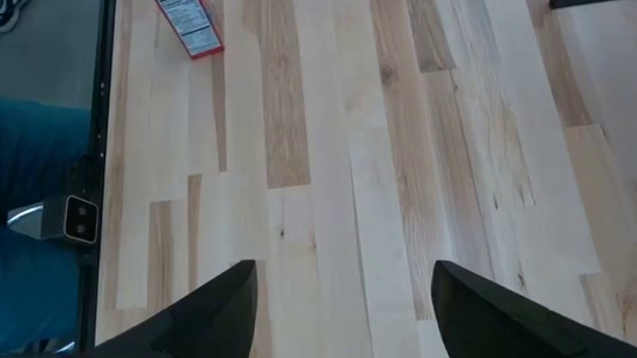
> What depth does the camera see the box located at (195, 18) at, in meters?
0.408 m.
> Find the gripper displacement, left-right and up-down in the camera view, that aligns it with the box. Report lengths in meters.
I'd say 0.133 m left and 0.104 m up.
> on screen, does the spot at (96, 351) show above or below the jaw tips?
In the photo, the spot at (96, 351) is below the jaw tips.
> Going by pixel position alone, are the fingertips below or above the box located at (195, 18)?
The fingertips appear below the box located at (195, 18) in the picture.
